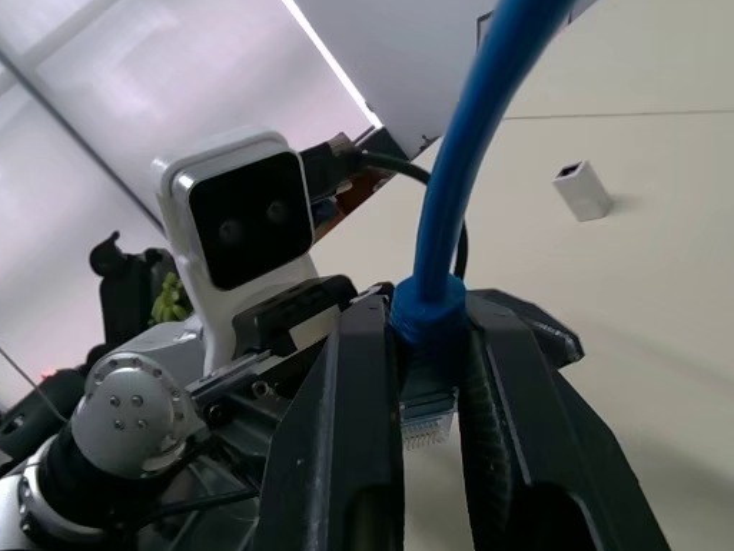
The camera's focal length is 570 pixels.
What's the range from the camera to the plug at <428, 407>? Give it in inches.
3.7 inches
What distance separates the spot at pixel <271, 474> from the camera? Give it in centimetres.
6.3 centimetres
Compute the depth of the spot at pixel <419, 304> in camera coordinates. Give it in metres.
0.082 metres
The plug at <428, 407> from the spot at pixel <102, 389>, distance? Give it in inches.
8.0 inches
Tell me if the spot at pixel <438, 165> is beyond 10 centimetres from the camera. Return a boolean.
false
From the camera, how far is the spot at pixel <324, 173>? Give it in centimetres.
21.4 centimetres
